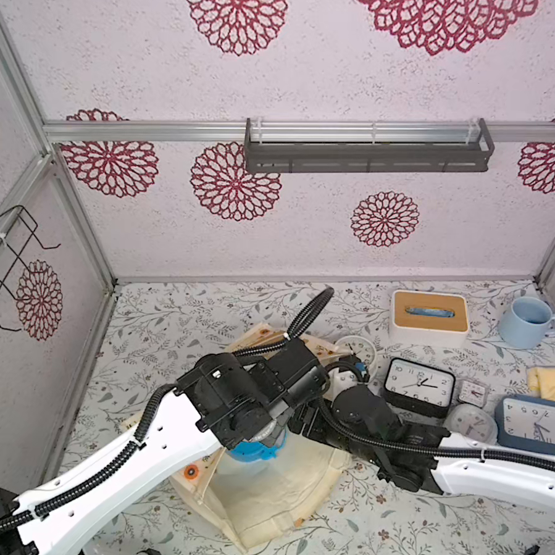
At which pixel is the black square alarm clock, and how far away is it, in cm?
(421, 388), 99.7 cm
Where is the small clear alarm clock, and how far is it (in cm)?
(472, 392), 99.1 cm
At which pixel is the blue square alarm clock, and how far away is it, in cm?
(547, 428), 93.1 cm
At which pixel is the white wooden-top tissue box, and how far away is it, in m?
(418, 319), 1.102 m
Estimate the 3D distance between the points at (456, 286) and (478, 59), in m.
0.546
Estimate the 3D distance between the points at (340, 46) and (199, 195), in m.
0.445
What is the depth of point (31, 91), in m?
0.885
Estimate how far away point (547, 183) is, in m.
1.067
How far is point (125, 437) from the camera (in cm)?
43.1
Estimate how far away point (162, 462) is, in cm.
42.9
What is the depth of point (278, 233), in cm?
116.8
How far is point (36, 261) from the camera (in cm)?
96.0
